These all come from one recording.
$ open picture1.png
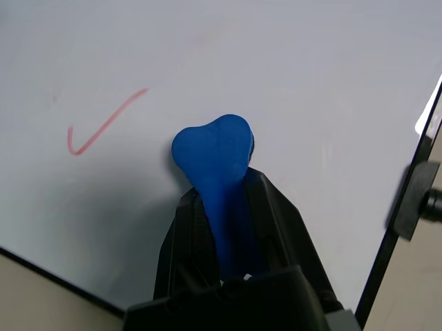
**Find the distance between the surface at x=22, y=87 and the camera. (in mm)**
165 millimeters

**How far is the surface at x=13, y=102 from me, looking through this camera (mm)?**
166 millimeters

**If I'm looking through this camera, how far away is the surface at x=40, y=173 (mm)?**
164 millimeters

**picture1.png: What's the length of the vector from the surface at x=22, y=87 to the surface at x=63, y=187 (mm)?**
67 millimeters

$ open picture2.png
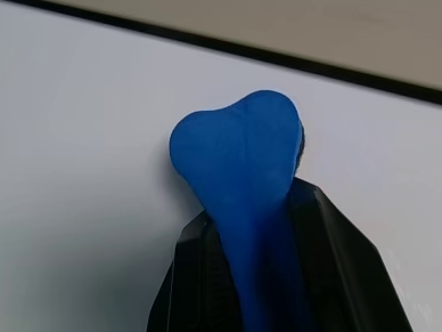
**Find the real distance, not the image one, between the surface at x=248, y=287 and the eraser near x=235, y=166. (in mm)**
33 millimeters

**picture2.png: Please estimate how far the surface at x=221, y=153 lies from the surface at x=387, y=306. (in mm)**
63 millimeters

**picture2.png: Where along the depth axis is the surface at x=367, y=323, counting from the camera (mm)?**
77 millimeters

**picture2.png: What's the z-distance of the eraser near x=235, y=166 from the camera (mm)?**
126 millimeters

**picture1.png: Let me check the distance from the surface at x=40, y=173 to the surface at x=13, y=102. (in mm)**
47 millimeters

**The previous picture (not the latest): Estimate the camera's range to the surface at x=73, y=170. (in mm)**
161 millimeters

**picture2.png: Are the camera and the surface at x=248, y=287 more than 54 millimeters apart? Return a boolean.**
True

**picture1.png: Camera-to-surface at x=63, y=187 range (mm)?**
162 millimeters

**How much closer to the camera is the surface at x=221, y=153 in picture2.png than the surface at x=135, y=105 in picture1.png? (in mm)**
29 millimeters

